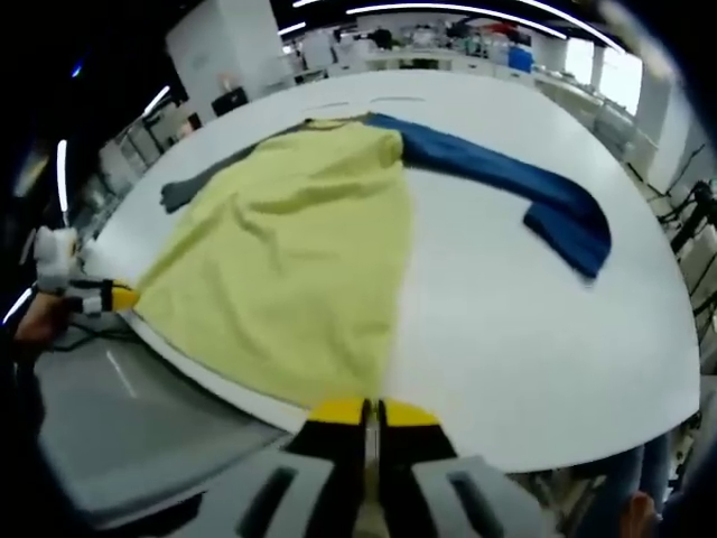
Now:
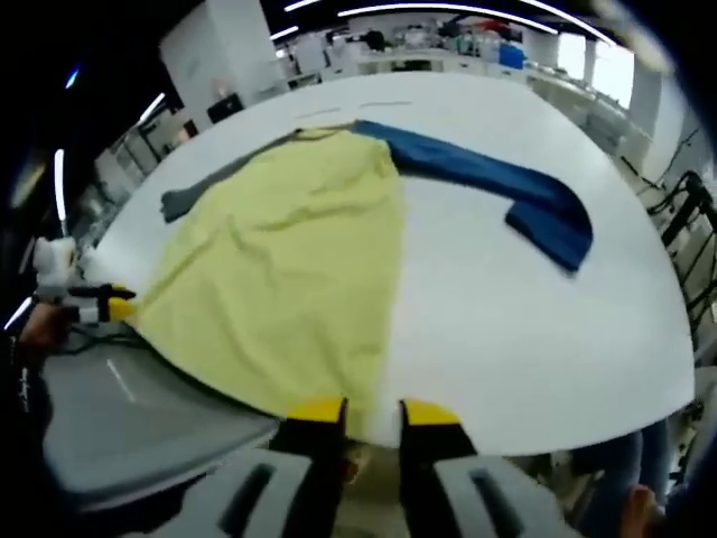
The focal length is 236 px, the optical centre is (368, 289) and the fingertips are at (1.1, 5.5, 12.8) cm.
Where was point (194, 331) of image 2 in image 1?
[195, 310]
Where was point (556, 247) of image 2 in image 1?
[574, 252]
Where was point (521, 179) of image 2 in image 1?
[541, 181]
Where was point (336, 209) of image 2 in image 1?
[345, 195]
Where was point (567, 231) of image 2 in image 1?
[586, 237]
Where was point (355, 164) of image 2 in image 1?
[366, 154]
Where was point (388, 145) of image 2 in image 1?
[401, 137]
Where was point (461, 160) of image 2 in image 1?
[479, 159]
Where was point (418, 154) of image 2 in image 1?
[434, 149]
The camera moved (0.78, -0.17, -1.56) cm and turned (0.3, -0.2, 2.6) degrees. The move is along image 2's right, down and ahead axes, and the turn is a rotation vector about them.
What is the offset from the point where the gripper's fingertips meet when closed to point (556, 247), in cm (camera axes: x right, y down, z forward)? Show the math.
Same point in image 1: (574, 252)
Lens distortion: too large to triangulate
Depth ≈ 15.6 cm
Right of the camera ≈ 16.4 cm
Down from the camera ≈ -3.7 cm
From the fingertips = (right, down, depth) - fingertips = (16.4, -3.7, 15.6) - (1.1, 5.5, 12.8) = (15.3, -9.2, 2.8) cm
Would the fingertips close on that exact spot? no
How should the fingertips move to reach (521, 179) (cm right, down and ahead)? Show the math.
Same point in image 1: (541, 181)
Lens distortion: too large to triangulate
Depth ≈ 19.7 cm
Right of the camera ≈ 16.6 cm
Down from the camera ≈ -12.0 cm
From the fingertips = (right, down, depth) - fingertips = (16.6, -12.0, 19.7) - (1.1, 5.5, 12.8) = (15.5, -17.5, 6.9) cm
Would the fingertips close on that exact spot? no
